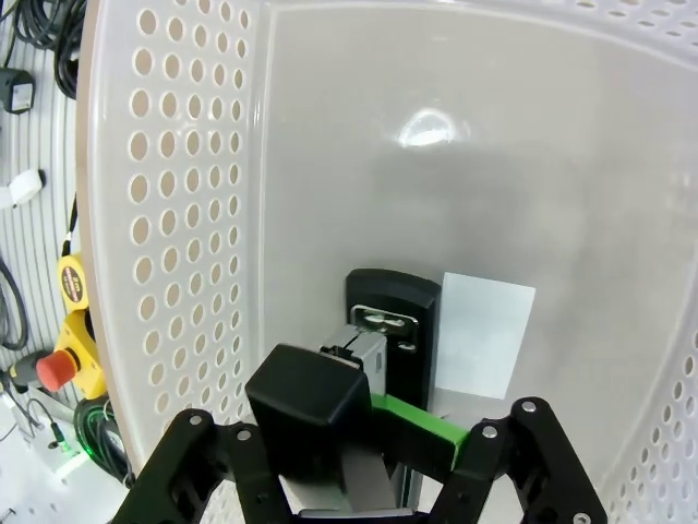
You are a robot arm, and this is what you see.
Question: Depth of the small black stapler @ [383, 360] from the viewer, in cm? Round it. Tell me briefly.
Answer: The small black stapler @ [383, 360] is at a depth of 13cm.

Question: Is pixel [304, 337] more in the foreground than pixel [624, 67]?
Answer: No.

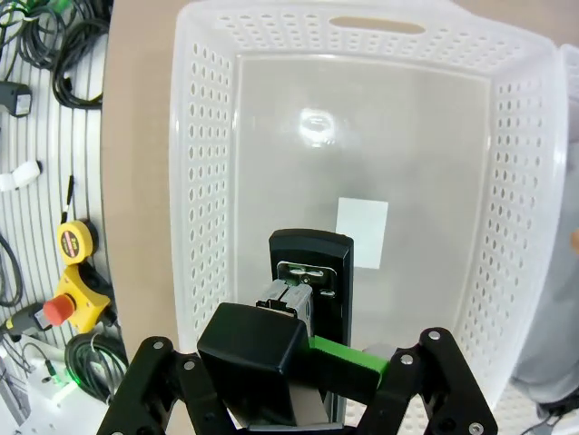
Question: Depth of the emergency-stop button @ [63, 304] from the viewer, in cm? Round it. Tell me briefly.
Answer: The emergency-stop button @ [63, 304] is at a depth of 37cm.

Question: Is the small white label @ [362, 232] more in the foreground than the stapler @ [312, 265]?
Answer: No.

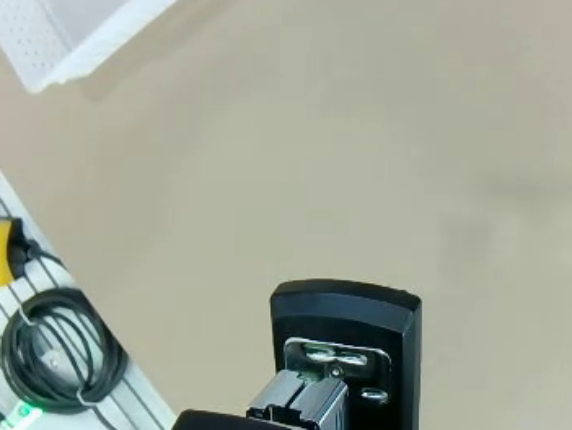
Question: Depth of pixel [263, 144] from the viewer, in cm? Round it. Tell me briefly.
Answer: Pixel [263, 144] is at a depth of 44cm.

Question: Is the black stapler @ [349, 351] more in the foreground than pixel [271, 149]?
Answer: Yes.

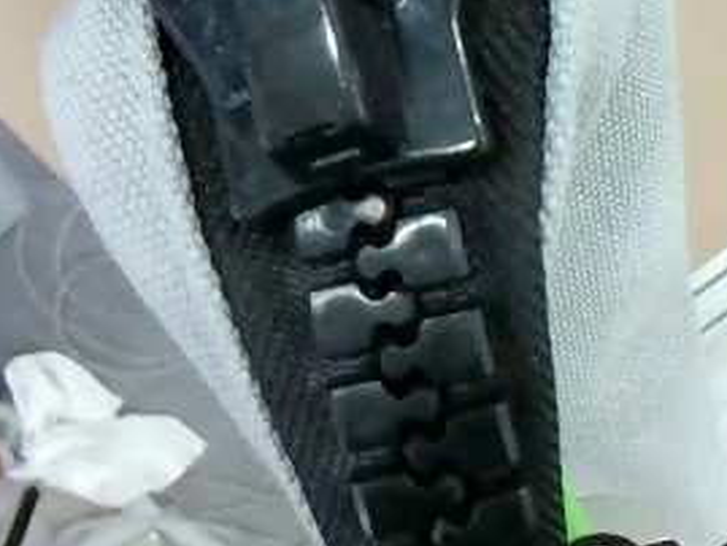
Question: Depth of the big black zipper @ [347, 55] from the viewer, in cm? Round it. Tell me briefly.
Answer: The big black zipper @ [347, 55] is at a depth of 8cm.

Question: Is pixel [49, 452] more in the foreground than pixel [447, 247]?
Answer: No.

